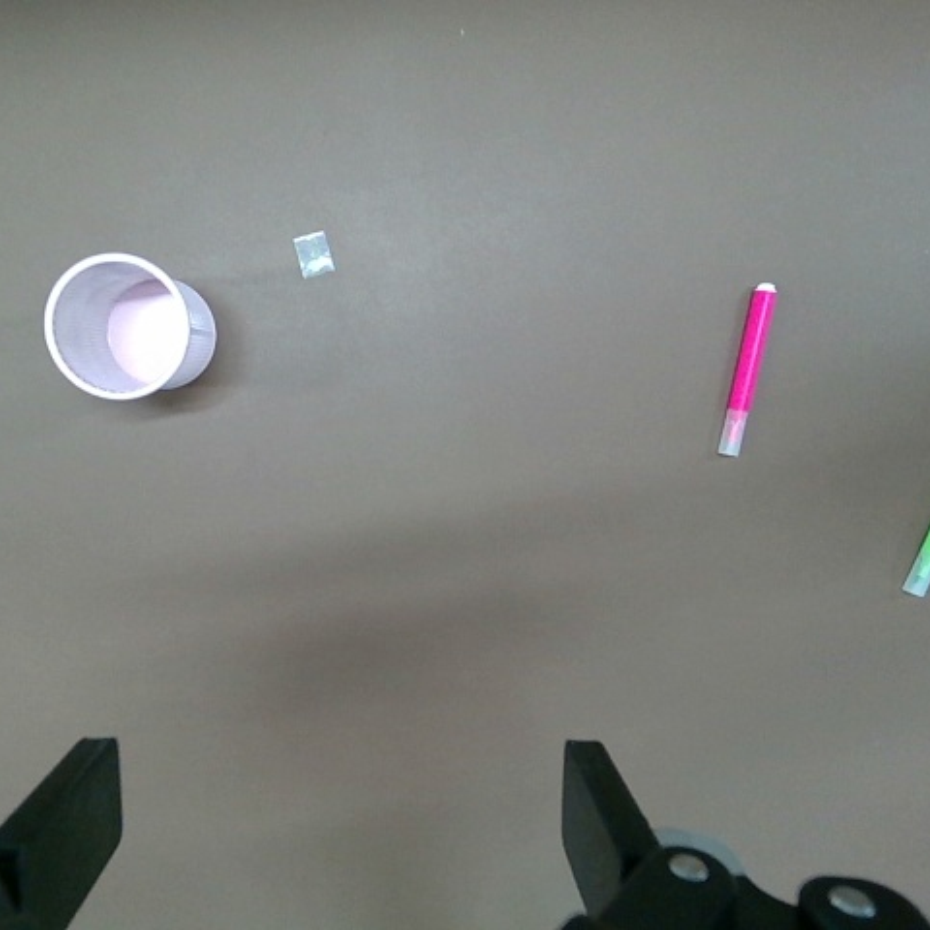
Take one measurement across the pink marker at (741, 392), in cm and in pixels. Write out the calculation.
Physical size ≈ 13.1 cm
Edge pixels: (727, 456), (766, 284)
Apparent size = √((766 - 727)² + (456 - 284)²) = 176 px
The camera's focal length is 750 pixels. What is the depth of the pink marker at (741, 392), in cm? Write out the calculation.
Depth = focal length · physical size / apparent size = 750 · 13.1 / 176 = 55.8 cm
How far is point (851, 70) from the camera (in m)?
0.54
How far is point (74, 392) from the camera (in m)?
0.56
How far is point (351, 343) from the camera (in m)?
0.56
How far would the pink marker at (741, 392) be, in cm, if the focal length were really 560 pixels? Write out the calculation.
Depth = focal length · physical size / apparent size = 560 · 13.1 / 176 = 41.7 cm
